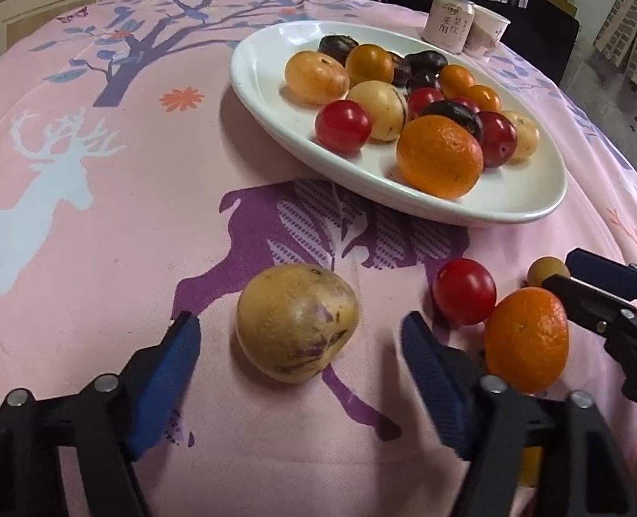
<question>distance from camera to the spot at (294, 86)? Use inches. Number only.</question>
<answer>7.6</answer>
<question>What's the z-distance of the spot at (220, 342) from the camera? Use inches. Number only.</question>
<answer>4.8</answer>
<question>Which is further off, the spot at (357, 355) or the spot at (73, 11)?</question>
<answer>spot at (73, 11)</answer>
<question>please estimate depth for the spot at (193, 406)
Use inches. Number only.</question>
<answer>4.1</answer>
